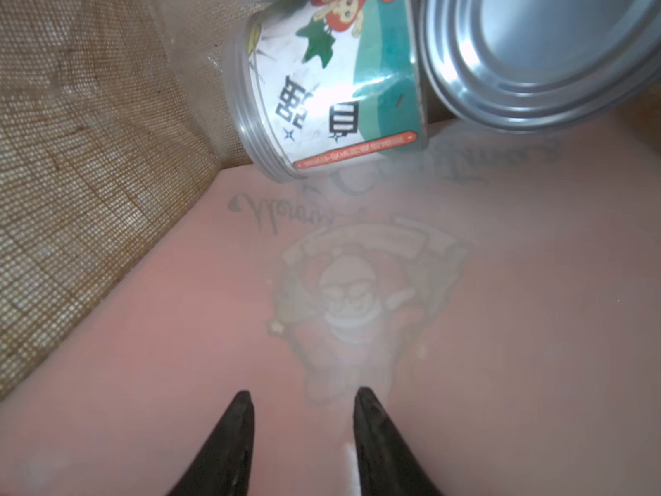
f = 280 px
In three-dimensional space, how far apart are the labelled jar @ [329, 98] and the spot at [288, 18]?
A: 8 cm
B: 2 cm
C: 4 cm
C

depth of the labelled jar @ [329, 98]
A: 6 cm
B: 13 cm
B

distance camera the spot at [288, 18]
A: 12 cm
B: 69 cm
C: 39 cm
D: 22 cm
A

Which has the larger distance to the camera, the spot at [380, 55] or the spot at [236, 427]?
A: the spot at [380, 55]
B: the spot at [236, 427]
A

